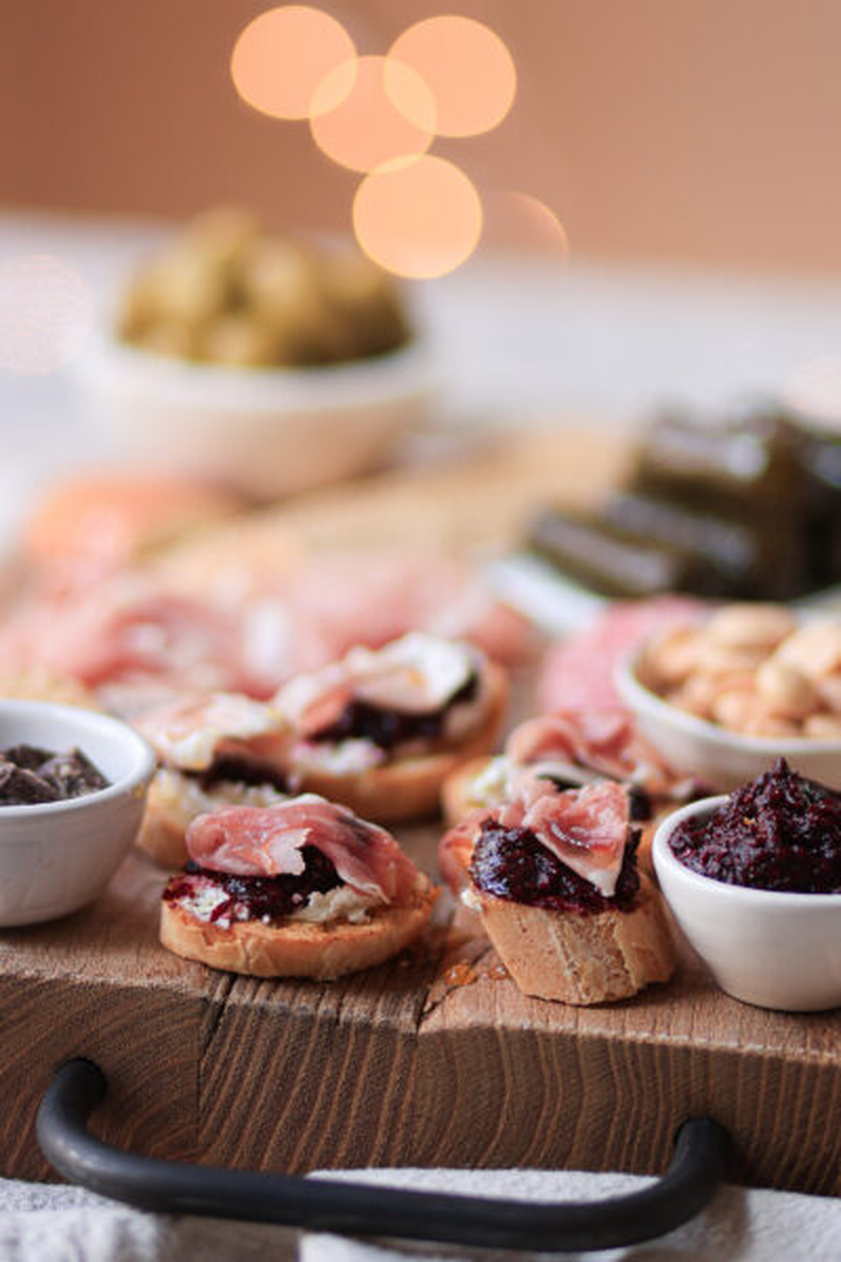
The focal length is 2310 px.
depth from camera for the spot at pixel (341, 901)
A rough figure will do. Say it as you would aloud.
fifty-one centimetres

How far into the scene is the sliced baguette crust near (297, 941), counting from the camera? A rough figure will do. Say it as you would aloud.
fifty centimetres

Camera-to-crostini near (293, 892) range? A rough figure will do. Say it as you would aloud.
fifty-one centimetres

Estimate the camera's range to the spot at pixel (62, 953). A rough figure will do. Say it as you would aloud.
fifty-one centimetres

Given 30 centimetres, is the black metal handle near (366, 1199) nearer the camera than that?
nope

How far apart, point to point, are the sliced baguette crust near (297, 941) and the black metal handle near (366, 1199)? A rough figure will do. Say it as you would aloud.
seven centimetres

